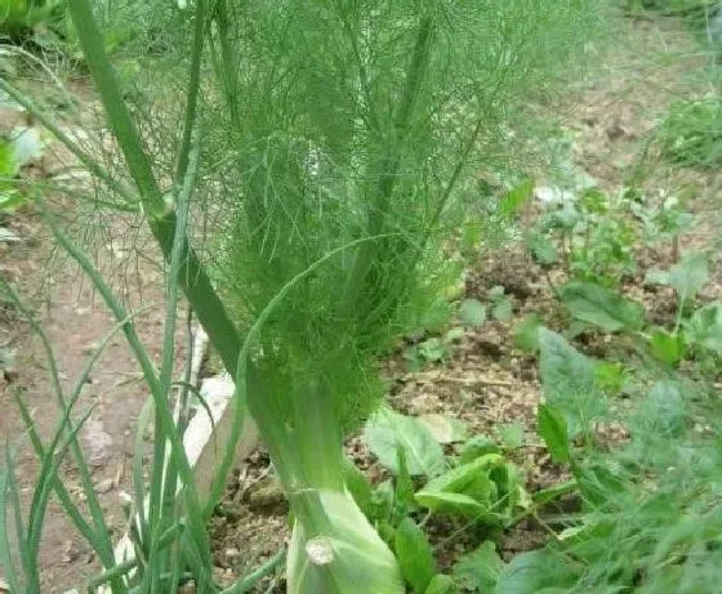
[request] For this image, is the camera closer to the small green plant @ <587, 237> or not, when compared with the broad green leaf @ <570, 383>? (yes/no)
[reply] no
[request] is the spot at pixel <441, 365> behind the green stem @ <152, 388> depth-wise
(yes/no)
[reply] yes
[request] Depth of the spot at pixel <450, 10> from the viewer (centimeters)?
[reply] 146
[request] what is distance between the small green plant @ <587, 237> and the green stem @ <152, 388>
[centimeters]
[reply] 101
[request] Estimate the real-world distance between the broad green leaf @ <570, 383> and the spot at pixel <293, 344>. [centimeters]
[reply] 30
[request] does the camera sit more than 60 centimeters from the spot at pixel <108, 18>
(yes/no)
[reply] yes
